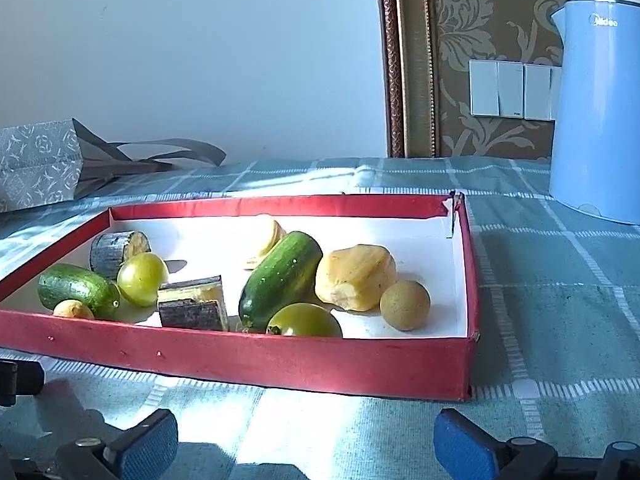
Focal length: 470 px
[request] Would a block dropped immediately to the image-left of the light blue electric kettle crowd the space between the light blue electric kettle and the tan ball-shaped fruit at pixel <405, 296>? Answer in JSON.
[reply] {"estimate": "yes"}
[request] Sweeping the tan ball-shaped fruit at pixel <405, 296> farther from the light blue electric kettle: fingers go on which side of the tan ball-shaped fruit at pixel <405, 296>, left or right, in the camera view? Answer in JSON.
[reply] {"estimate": "right"}
